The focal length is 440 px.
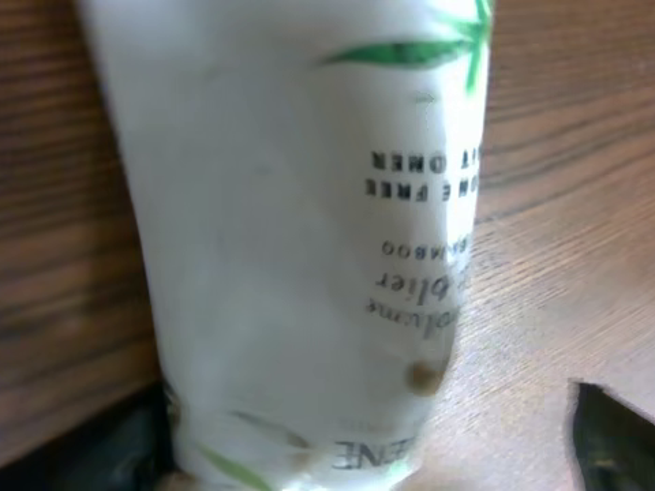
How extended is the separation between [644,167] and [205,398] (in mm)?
165

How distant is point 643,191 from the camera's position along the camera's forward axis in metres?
0.158

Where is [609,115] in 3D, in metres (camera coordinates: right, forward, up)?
(0.091, 0.134, 0.042)

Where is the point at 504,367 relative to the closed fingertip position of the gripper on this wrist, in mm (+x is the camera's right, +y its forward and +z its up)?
(57, 64, -11)

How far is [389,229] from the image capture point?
6.9 centimetres

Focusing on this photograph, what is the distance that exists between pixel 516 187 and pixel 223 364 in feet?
0.316

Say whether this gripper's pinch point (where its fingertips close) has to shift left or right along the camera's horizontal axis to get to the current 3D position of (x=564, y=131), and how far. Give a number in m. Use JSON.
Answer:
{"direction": "right", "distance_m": 0.064}

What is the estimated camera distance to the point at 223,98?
0.069 meters

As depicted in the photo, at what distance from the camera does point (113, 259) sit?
8.9 centimetres

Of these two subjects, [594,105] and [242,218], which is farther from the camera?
[594,105]

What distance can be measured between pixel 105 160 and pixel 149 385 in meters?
0.045

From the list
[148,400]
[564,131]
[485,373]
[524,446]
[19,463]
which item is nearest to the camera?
[19,463]

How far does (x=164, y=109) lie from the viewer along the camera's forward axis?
7.3 cm

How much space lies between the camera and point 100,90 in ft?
0.257

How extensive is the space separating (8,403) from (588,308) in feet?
0.605

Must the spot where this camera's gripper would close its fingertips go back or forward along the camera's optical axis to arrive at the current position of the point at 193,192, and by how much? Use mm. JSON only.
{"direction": "back", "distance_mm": 18}

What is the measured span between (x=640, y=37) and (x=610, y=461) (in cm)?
12.6

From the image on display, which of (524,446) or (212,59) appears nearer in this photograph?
(212,59)

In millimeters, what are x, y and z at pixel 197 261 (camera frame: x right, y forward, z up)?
(-23, 80, -3)

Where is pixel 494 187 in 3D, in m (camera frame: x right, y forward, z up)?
(0.048, 0.124, 0.017)

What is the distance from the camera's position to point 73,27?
0.074m

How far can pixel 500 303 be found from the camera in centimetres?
14.4

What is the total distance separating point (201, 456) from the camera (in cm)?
9.0

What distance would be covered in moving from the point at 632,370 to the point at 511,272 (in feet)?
0.417

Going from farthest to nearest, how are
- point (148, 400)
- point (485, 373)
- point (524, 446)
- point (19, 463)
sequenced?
point (524, 446)
point (485, 373)
point (148, 400)
point (19, 463)

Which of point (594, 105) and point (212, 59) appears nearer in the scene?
point (212, 59)

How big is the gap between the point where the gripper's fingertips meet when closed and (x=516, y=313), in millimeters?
81
